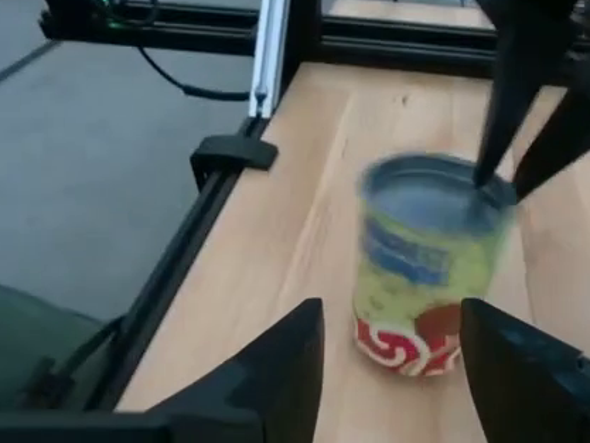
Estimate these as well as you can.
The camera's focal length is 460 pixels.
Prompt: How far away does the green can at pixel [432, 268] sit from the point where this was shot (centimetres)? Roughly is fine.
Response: approx. 17 centimetres

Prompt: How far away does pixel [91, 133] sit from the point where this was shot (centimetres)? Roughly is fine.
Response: approx. 167 centimetres

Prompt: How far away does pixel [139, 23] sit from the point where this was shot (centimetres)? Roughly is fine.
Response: approx. 50 centimetres

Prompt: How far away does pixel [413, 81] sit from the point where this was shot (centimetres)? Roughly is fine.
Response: approx. 43 centimetres

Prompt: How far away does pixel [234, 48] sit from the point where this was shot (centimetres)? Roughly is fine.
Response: approx. 48 centimetres

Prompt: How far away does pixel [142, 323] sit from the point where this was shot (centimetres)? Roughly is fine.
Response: approx. 25 centimetres

